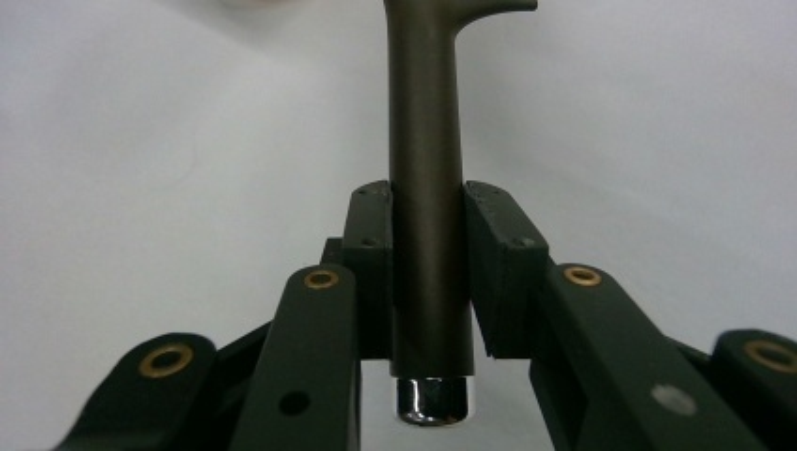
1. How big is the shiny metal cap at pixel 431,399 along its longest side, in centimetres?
1.5 centimetres
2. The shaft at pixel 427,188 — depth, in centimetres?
9.5 centimetres
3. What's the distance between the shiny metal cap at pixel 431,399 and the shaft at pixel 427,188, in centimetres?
4.6 centimetres
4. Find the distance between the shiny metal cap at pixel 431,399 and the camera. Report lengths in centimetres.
8.6 centimetres
